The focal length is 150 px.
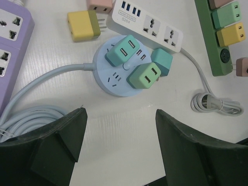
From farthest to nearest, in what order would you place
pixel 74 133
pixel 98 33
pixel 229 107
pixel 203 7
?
pixel 229 107, pixel 203 7, pixel 98 33, pixel 74 133

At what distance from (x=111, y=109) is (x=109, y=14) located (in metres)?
0.174

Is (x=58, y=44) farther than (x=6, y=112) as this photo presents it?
Yes

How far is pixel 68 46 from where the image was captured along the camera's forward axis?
25.2cm

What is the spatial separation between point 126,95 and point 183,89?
0.167 meters

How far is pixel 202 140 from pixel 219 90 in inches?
16.32

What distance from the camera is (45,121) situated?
208 millimetres

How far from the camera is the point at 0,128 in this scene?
0.193 meters

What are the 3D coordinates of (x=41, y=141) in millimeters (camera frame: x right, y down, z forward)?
(-40, 22, 70)

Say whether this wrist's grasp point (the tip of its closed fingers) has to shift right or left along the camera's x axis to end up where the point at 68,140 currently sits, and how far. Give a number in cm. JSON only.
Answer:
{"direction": "left", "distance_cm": 3.4}

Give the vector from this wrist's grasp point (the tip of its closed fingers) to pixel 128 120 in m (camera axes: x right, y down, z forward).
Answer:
(0.010, 0.035, 0.154)

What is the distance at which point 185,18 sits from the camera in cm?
35.9

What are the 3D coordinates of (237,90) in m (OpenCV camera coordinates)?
(0.337, -0.013, 0.454)

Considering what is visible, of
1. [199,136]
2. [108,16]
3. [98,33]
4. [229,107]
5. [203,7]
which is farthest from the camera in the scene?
[229,107]

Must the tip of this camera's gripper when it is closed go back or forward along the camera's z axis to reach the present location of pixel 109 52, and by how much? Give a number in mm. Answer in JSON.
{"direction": "forward", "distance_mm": 76}

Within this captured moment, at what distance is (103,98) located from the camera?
0.918 feet

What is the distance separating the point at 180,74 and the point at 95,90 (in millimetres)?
207

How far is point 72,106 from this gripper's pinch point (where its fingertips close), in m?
0.139

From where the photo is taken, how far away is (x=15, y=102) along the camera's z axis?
8.12 inches

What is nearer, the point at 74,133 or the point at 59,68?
the point at 74,133

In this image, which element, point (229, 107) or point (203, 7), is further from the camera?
point (229, 107)

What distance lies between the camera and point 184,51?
350 mm

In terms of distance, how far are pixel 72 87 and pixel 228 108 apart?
1.290 feet

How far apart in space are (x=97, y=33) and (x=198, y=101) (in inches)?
10.70

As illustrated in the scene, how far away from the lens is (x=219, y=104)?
35.4cm

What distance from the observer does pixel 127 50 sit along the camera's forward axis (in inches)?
8.50

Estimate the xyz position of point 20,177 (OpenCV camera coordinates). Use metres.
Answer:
(-0.043, 0.034, 0.061)
